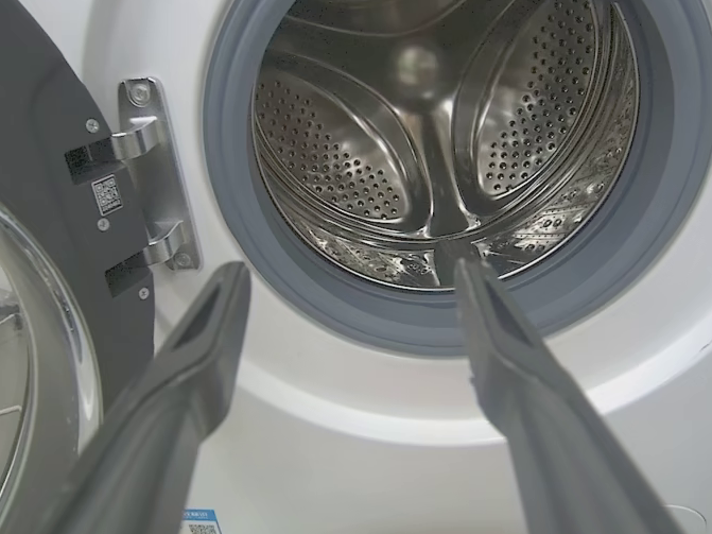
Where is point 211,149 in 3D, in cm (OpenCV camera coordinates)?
(-10.0, -8.1, 36.1)

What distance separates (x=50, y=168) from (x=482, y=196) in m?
0.61

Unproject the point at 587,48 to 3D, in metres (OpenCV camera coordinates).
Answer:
(0.306, -0.290, 0.678)

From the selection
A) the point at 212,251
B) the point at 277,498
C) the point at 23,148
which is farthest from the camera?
the point at 277,498

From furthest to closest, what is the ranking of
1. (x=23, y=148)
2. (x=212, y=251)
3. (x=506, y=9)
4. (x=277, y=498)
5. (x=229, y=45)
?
(x=506, y=9) → (x=277, y=498) → (x=212, y=251) → (x=229, y=45) → (x=23, y=148)

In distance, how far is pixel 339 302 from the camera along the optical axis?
1.388ft

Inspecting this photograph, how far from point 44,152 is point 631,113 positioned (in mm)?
388

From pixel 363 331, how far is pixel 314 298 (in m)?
0.05

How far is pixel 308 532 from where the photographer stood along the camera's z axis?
539 mm

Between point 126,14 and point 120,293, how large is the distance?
0.17m

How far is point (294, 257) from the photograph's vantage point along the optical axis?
41.3 cm

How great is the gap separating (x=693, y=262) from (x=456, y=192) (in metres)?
0.42

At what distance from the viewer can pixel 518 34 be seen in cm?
66.6

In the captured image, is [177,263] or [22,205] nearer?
[22,205]

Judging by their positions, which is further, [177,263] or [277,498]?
[277,498]

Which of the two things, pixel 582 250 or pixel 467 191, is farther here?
pixel 467 191

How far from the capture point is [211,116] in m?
0.35

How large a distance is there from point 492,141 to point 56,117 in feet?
1.93

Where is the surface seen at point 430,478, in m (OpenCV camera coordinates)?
(0.067, 0.193, 0.487)

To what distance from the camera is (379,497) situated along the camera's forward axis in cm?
50.5

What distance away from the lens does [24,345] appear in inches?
9.75

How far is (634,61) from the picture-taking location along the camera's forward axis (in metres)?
0.36

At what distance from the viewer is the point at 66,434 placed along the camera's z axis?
0.25 m
